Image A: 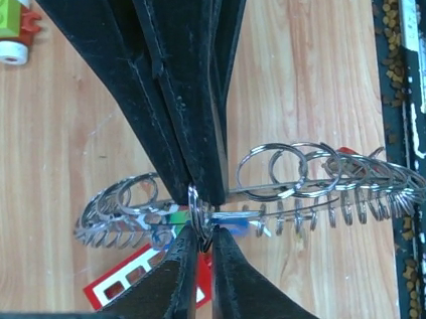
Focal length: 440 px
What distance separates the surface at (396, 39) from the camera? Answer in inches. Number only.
14.9
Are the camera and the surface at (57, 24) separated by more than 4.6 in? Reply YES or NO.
NO
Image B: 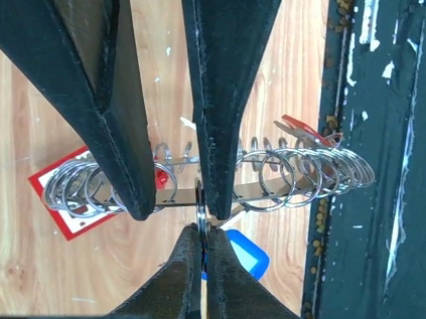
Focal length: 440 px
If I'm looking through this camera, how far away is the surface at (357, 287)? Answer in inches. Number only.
16.6
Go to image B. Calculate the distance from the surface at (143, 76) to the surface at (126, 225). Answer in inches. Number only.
5.4
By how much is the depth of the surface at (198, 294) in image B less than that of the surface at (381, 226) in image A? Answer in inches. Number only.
10.2
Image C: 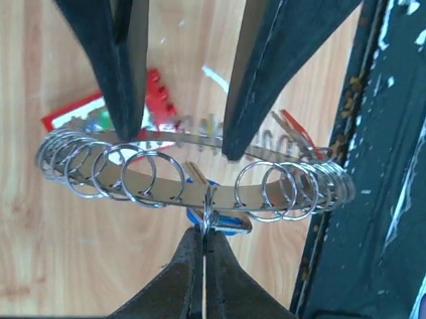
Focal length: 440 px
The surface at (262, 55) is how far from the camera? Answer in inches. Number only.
3.8
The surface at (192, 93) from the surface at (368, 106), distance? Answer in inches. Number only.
6.3
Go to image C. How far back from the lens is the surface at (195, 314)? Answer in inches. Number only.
3.2
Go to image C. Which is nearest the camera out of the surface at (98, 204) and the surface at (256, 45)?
surface at (256, 45)
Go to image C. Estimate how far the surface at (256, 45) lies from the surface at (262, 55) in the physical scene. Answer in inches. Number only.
0.1
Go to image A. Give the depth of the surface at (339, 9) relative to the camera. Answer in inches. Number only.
15.0
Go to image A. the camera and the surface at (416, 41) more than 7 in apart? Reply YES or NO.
YES
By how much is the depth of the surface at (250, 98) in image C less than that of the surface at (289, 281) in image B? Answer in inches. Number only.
12.2
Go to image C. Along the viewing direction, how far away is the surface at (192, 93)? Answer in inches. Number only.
15.0
